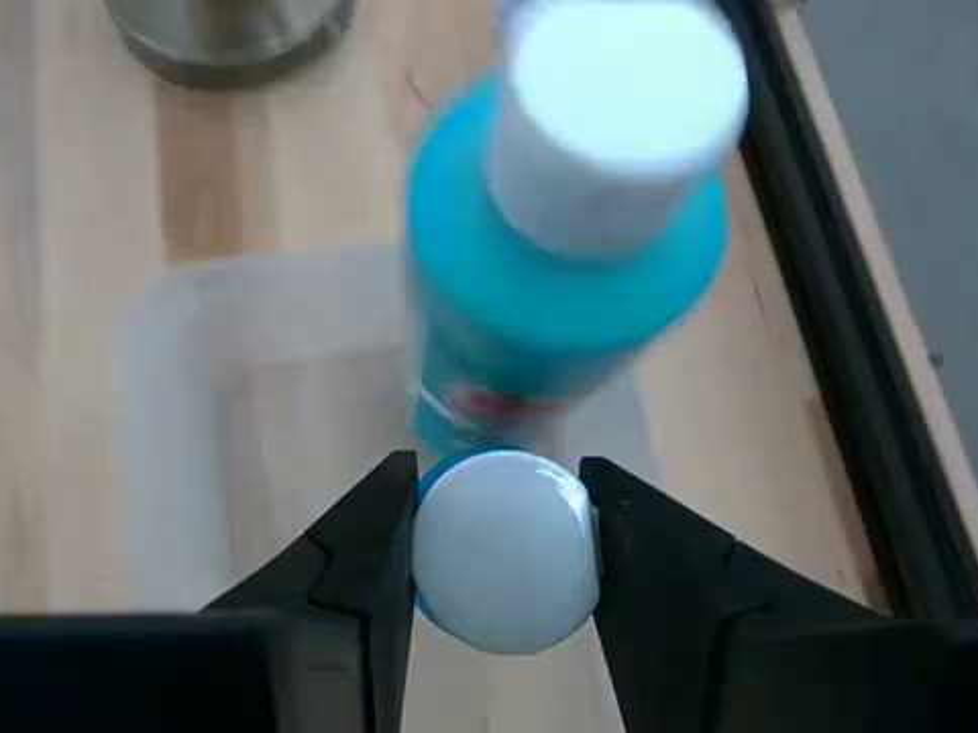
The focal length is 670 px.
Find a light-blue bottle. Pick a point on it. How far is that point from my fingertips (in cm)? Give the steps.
Where the fingertips would meet: pixel (505, 484), depth ≈ 10.9 cm
Light-blue bottle: pixel (567, 206), depth ≈ 7.8 cm
Ahead = object depth - fingertip depth = 7.8 - 10.9 = -3.1 cm
Right of the fingertips ≈ 0.4 cm
Down from the fingertips ≈ -3.8 cm
Straight-line distance = √(ahead² + right² + down²) = √((-3.1)² + 0.4² + (-3.8)²) = 4.9 cm
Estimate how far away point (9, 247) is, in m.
0.24
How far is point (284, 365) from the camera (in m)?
0.23
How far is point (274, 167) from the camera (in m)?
0.25
